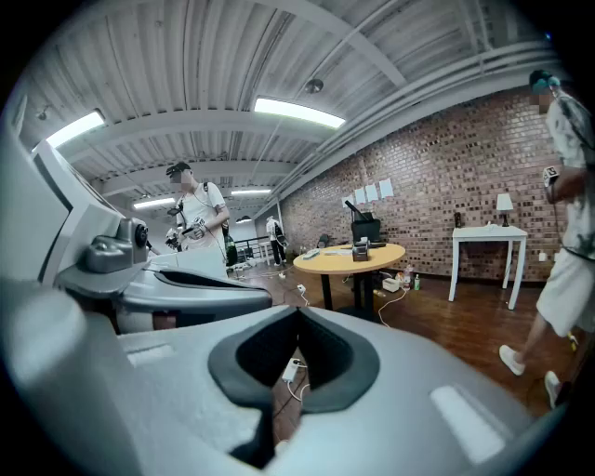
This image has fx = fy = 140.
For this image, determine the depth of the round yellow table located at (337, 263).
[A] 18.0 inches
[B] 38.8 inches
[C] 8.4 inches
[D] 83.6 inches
[B]
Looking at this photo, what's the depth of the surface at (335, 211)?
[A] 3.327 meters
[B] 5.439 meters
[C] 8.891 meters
[A]
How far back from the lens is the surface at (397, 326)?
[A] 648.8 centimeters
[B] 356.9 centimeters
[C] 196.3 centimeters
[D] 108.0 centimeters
[D]
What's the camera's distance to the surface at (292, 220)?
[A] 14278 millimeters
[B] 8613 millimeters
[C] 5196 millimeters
[C]
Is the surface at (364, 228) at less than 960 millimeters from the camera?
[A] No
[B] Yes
[A]
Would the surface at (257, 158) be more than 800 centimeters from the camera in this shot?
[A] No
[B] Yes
[A]
